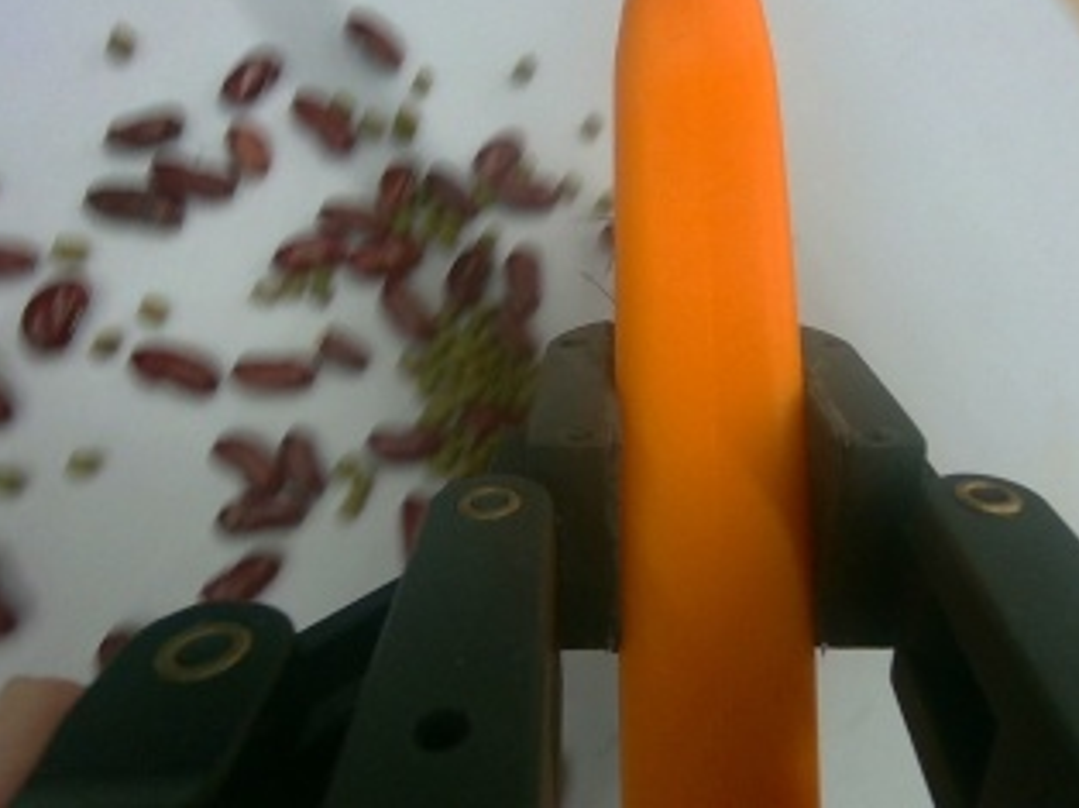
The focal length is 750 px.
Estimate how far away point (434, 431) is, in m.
0.161
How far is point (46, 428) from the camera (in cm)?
13.8
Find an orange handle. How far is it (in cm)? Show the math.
Pixel: (716, 661)
Endpoints: (620, 396), (802, 393)
Apparent size = sqrt((802 - 620)^2 + (396 - 393)^2) = 182 px
True size: about 2.0 cm
Depth = focal length * true size / apparent size = 750 * 2.0 / 182 = 8.2 cm
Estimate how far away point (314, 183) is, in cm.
16.7
